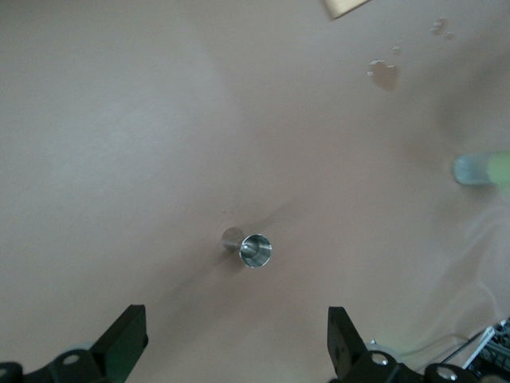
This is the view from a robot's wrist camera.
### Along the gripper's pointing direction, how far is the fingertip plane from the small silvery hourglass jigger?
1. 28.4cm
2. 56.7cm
1

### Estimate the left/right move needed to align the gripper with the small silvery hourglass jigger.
0.4cm right

